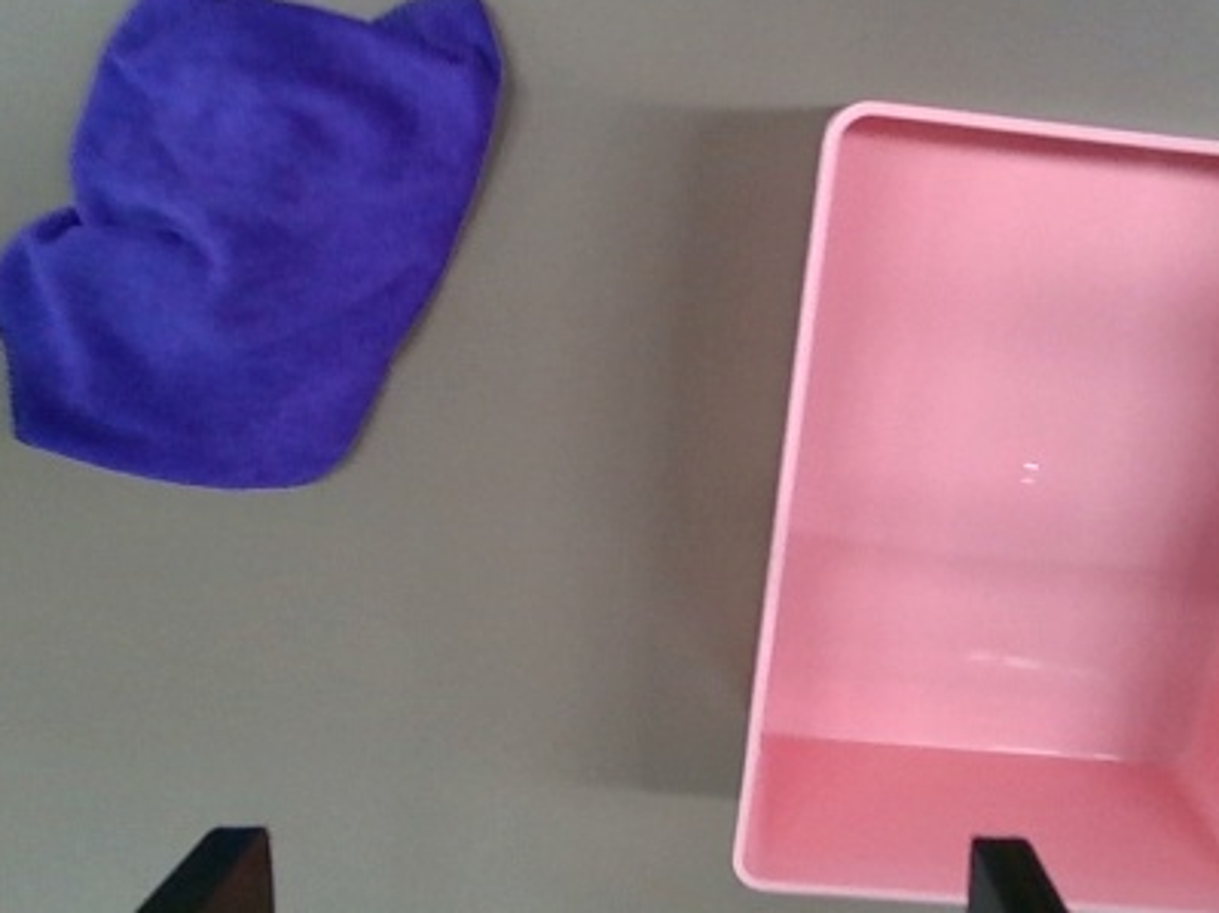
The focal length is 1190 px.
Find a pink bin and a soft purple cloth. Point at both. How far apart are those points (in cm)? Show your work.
Pink bin: pixel (1134, 386), depth: about 52.6 cm
Soft purple cloth: pixel (203, 319), depth: about 49.6 cm
Gap across the image: about 40.4 cm
Depth gap = 52.6 - 49.6 = 3.0 cm
Straight-line distance = sqrt(gap across the image^2 + depth gap^2) = sqrt(40.4^2 + 3.0^2) = 40.5 cm
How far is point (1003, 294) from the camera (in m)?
0.51
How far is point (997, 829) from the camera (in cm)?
54.2
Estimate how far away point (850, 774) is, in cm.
56.9
